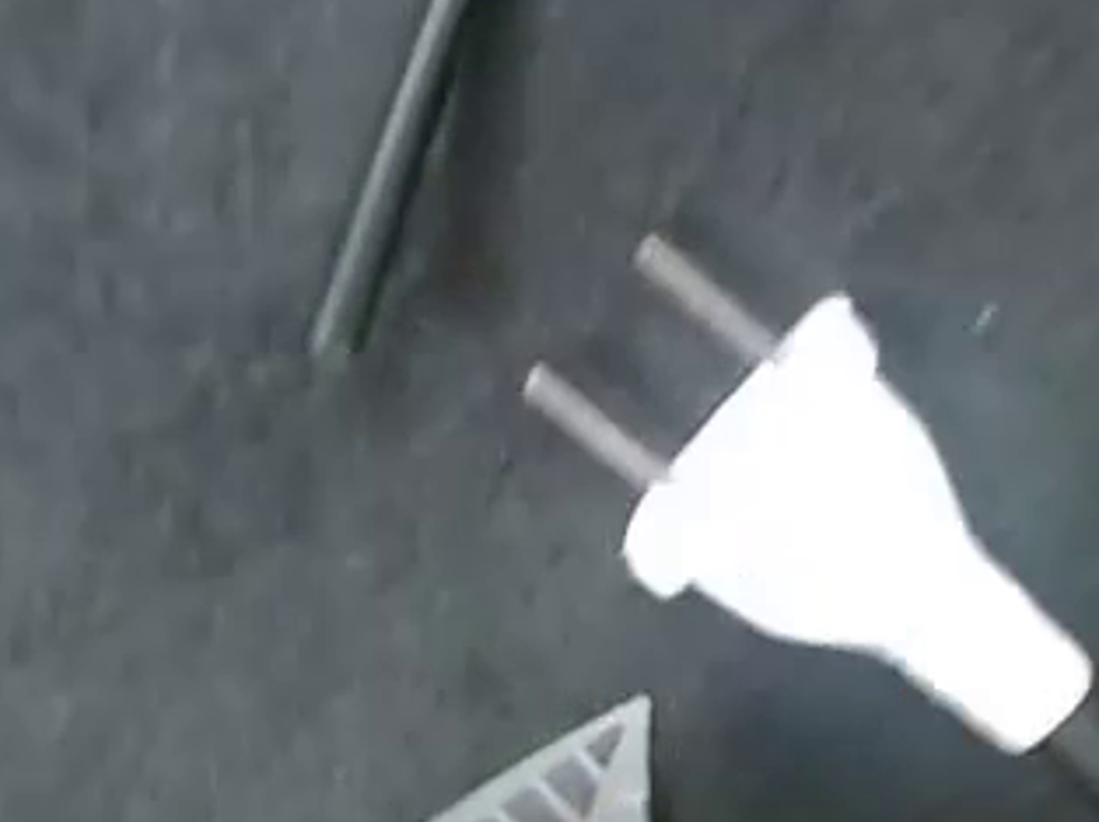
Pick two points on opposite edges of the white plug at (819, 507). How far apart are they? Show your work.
Actual size ≈ 2.3 cm
Edge pixels: (698, 589), (928, 436)
Size in the image = sqrt((928 - 698)^2 + (589 - 436)^2) = 276 px
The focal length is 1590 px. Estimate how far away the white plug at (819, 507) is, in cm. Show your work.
Depth = focal length * actual size / size in the image = 1590 * 2.3 / 276 = 13.2 cm
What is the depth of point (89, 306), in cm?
12.4
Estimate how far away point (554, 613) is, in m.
0.134
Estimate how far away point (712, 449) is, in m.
0.130
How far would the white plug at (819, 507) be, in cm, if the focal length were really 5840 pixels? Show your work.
Depth = focal length * actual size / size in the image = 5840 * 2.3 / 276 = 48.7 cm
